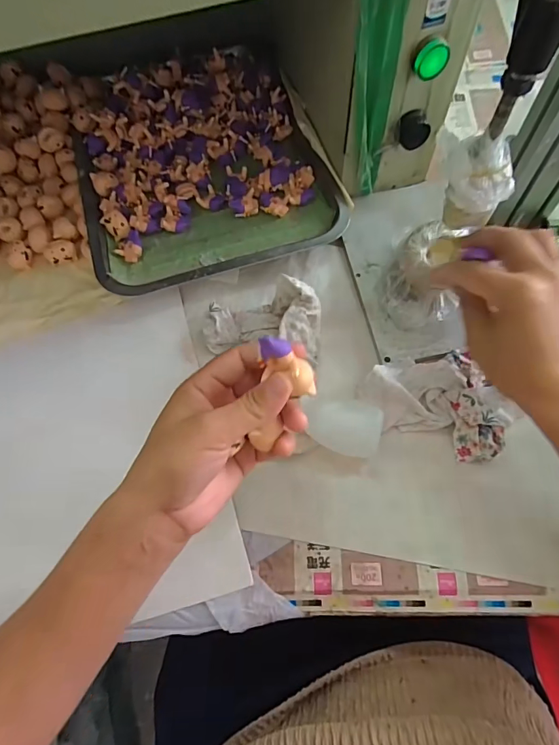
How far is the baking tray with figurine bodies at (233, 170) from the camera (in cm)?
45.9
